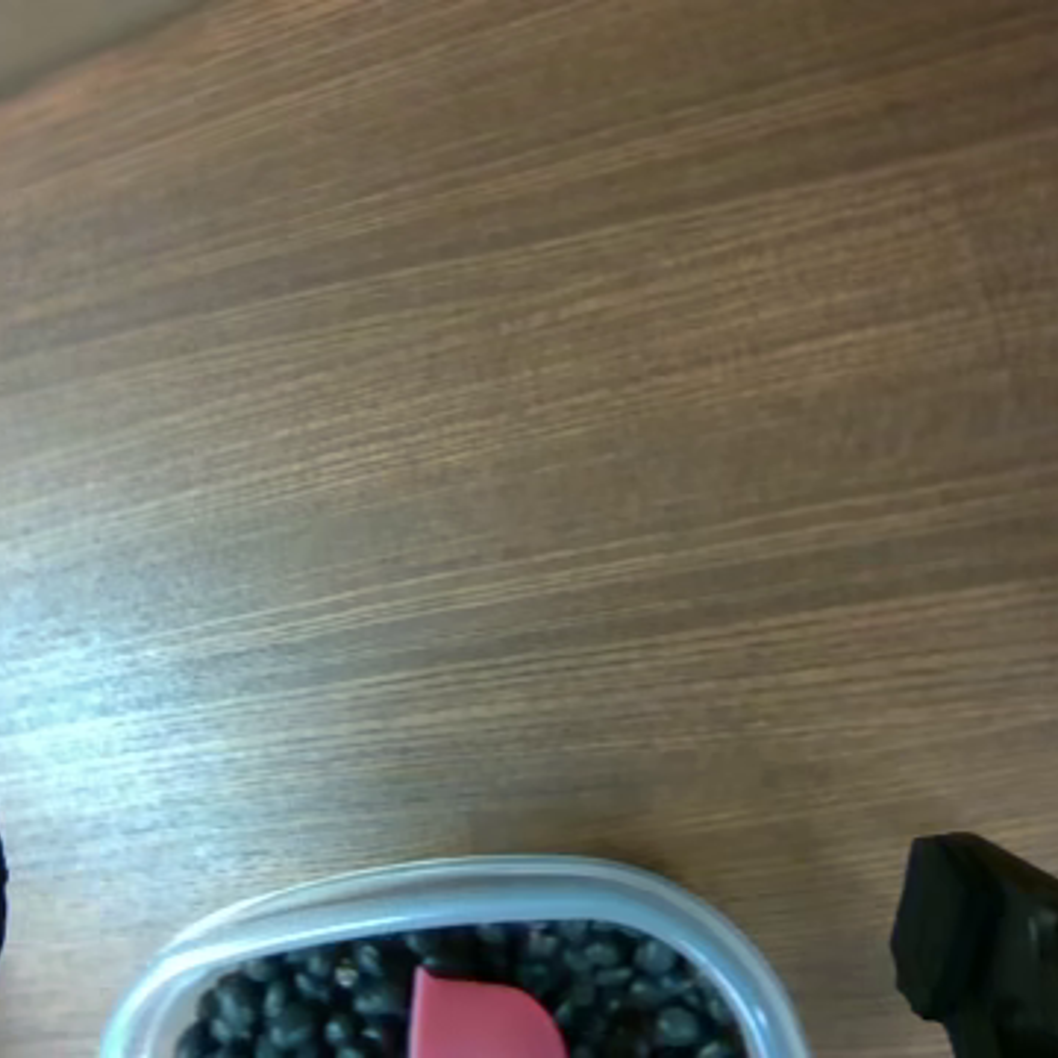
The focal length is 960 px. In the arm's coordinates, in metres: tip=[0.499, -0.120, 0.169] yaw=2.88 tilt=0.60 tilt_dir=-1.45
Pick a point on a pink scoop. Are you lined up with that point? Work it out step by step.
Pink scoop: pixel (471, 1018)
Where the gripper would land if lowered vertically: (626, 731)
Offset right in the picture: about -0.030 m
Offset up in the picture: about -0.059 m
Picture right, in the arm's axes = (cos(yaw), sin(yaw)) = (cos(2.88), sin(2.88)) = (-0.966, 0.259)
Picture up, in the arm's axes = (-sin(yaw), cos(yaw)) = (-0.259, -0.966)
Move = offset right * picture right + offset up * picture up = -0.030 * (-0.966, 0.259) + (-0.059) * (-0.259, -0.966) = (0.044, 0.049) m
Target = tip + move = (0.499, -0.120) + (0.044, 0.049) = (0.543, -0.071) m
Length of the move = sqrt(0.044^2 + 0.049^2) = 0.066 m
Lined up (within 0.02 m)? 0.066 >= 0.02, so no
